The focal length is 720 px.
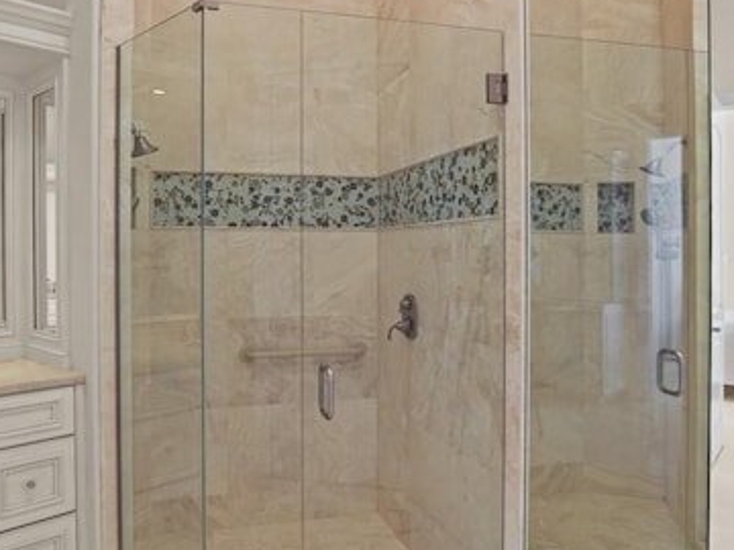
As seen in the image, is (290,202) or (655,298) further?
(290,202)

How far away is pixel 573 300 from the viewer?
2002 mm

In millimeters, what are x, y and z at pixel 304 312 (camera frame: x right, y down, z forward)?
(-224, 132, 2558)

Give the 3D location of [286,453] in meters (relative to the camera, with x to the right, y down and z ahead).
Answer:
(-0.28, 0.61, 2.50)

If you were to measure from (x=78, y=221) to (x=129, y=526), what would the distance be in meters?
1.08

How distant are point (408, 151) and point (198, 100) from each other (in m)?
0.83

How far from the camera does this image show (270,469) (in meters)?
2.47

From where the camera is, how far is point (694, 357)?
1.53 meters

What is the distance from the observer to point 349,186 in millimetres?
2660

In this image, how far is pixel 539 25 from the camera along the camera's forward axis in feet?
6.85

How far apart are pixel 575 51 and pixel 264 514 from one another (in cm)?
174

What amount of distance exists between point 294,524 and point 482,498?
65cm

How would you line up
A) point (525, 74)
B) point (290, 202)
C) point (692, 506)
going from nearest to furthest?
1. point (692, 506)
2. point (525, 74)
3. point (290, 202)

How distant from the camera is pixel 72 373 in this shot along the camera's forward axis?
2466 mm

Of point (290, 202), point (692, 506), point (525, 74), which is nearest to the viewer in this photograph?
point (692, 506)

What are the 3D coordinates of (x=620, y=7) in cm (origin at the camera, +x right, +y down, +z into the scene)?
(60, -64, 174)

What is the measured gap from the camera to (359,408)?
2685 millimetres

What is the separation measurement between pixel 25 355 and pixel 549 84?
2.20 metres

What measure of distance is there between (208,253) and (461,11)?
3.97ft

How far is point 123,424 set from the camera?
247cm

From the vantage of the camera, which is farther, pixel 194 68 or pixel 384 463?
pixel 384 463

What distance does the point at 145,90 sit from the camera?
232 cm

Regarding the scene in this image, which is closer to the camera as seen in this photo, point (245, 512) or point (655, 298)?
point (655, 298)
